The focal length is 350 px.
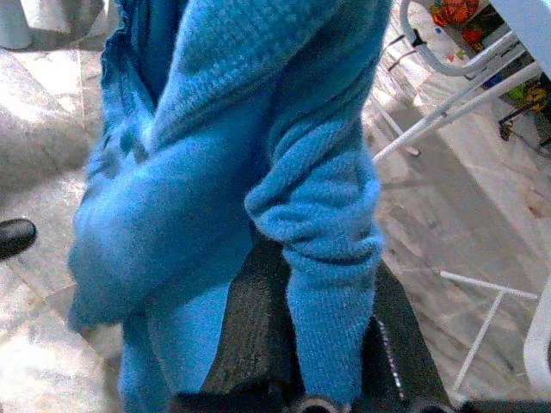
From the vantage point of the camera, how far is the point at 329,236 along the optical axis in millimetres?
60

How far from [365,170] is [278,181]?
0.055 ft

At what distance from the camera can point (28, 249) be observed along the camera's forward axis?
70.5cm

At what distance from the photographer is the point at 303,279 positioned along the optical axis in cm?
6.1

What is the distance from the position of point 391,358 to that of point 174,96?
0.063 m

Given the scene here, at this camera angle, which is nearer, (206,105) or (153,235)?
(206,105)

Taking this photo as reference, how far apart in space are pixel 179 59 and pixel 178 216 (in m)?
0.035

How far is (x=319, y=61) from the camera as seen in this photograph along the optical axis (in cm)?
6.1

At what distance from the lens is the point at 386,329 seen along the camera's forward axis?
60 mm

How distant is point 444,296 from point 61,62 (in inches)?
49.84

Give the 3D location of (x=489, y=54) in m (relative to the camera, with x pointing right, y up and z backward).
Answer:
(0.501, 0.348, -0.810)

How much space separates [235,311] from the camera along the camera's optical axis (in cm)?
6.3

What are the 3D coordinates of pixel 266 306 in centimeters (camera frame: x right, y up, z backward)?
(-0.2, -1.8, -6.2)

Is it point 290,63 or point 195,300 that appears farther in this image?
point 195,300

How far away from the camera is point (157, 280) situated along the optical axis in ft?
0.337

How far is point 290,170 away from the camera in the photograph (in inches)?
2.48

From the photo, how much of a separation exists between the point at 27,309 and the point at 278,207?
797mm

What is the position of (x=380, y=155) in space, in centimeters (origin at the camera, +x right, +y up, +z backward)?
(29.0, 13.2, -96.4)

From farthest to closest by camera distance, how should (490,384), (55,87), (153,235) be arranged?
(490,384) > (55,87) > (153,235)

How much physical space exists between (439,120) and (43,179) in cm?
96.2

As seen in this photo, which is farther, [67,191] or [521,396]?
[521,396]

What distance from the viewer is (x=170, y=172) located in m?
0.077

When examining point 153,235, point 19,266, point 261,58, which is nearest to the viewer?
point 261,58
